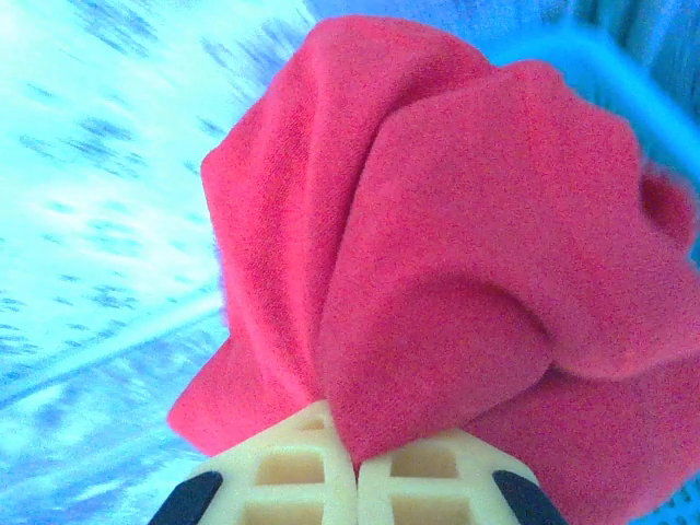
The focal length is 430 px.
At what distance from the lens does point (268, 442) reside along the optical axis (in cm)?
7.3

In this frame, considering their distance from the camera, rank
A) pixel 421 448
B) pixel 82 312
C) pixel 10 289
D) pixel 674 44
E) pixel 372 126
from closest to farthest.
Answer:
pixel 421 448 → pixel 372 126 → pixel 674 44 → pixel 10 289 → pixel 82 312

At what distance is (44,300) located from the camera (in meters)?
0.35

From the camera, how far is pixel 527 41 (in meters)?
0.27

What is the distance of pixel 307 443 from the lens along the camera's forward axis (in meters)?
0.07

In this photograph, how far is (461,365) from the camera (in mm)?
77

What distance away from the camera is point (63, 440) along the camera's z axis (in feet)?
1.24

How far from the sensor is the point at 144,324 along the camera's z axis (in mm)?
407

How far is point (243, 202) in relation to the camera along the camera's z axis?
0.11 meters

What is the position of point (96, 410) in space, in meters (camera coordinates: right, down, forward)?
(-0.228, 0.132, 0.379)

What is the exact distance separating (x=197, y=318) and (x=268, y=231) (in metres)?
0.32

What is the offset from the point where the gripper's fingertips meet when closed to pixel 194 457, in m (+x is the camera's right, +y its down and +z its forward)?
(-0.125, 0.119, 0.242)

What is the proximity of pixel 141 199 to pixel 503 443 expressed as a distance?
282 millimetres

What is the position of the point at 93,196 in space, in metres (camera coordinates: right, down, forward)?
(-0.169, -0.044, 0.277)

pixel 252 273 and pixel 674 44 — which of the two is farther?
pixel 674 44

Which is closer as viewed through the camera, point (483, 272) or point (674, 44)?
point (483, 272)

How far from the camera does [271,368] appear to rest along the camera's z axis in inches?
3.93

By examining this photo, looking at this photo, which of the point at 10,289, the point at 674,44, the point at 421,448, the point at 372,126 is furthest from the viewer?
the point at 10,289

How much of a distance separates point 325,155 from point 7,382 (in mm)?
496

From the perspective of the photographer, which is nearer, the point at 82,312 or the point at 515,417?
the point at 515,417

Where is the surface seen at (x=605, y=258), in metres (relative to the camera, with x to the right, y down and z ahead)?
(0.051, -0.001, 0.085)

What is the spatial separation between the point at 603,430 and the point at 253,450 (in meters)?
0.07

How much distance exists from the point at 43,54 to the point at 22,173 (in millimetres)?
82

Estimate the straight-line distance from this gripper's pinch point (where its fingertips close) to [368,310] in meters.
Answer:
0.03

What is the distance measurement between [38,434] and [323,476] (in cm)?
44.2

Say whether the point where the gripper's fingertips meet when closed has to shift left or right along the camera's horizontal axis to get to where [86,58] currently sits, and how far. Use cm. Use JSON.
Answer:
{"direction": "left", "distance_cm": 13.0}

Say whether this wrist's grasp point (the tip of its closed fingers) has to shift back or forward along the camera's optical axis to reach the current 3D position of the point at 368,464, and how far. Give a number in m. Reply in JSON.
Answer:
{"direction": "back", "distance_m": 0.027}
